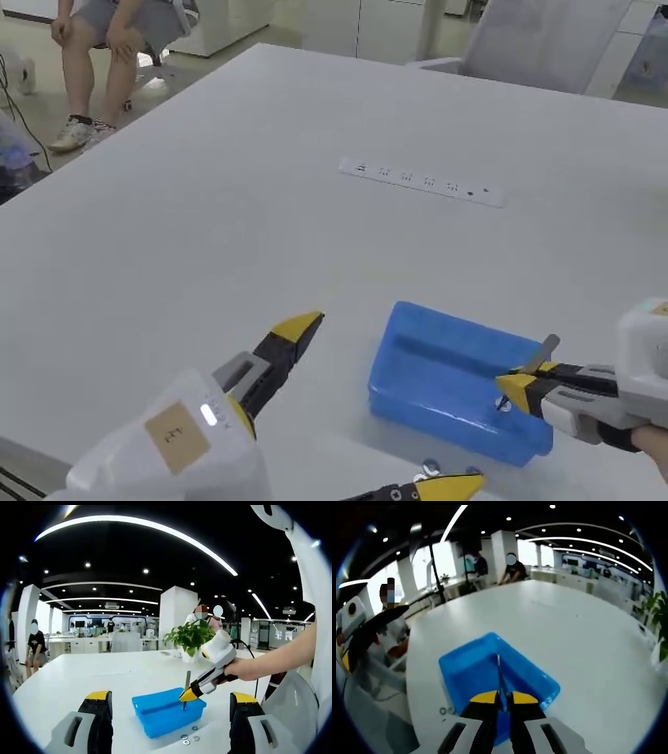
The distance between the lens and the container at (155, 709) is 0.277 metres.
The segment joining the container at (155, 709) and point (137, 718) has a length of 0.065 metres.
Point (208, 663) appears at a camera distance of 0.809 metres.
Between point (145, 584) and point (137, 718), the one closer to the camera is point (137, 718).
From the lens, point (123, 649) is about 1.616 metres away.
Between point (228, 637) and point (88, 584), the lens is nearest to point (228, 637).
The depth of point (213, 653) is 0.236 metres.
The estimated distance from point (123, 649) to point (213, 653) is 1.633 metres.
